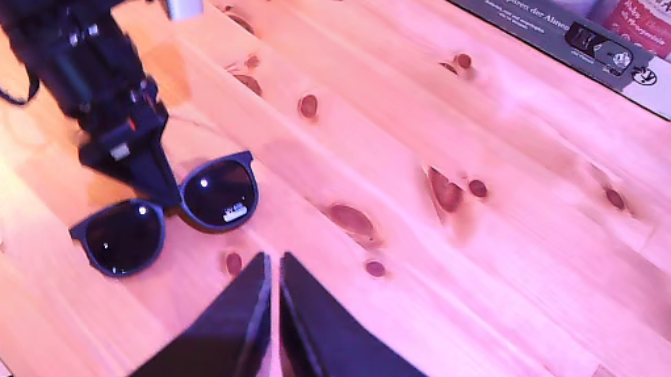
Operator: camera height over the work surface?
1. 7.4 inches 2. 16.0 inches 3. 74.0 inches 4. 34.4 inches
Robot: 2. 16.0 inches
